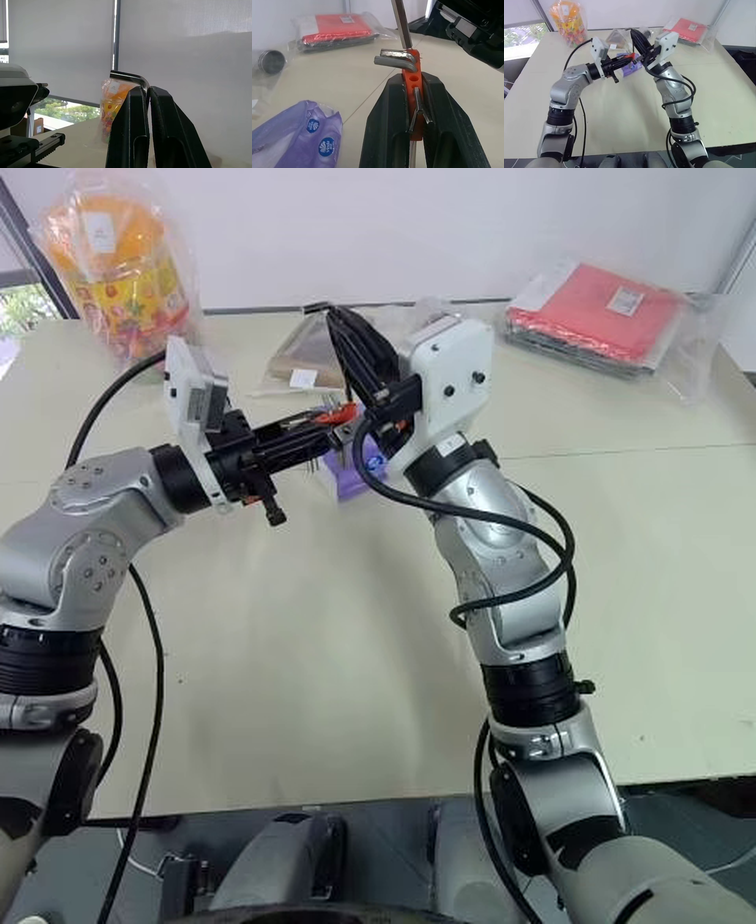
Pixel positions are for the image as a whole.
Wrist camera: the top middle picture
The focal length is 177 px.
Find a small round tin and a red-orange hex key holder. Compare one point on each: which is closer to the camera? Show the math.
Small round tin: pixel (272, 61), depth ≈ 42.6 cm
Red-orange hex key holder: pixel (413, 90), depth ≈ 7.7 cm
Compare the depths: 7.7 < 42.6
Closer to the camera: red-orange hex key holder
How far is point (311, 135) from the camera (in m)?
0.234
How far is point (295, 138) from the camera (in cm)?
21.4
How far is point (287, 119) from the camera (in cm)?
22.5
